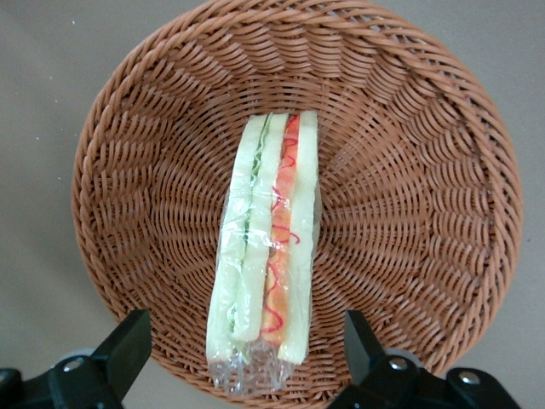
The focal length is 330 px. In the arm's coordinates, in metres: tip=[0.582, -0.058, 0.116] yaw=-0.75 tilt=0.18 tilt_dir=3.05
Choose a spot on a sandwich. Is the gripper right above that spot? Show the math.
Sandwich: at (265, 247)
Going straight down, the gripper lands at: (250, 314)
Gap right in the picture ≈ 0.006 m
Gap up in the picture ≈ 0.029 m
Picture right, in the arm's axes = (cos(yaw), sin(yaw)) = (cos(-0.75), sin(-0.75)) = (0.732, -0.682)
Picture up, in the arm's axes = (-sin(yaw), cos(yaw)) = (0.682, 0.732)
Move = gap right × picture right + gap up × picture up = 0.006 × (0.732, -0.682) + 0.029 × (0.682, 0.732) = (0.024, 0.017) m
Goal = tip + move = (0.582, -0.058) + (0.024, 0.017) = (0.606, -0.041) m
Length of the move = √(0.024² + 0.017²) = 0.029 m
Lined up (within 0.02 m)? 0.029 ≥ 0.02, so no
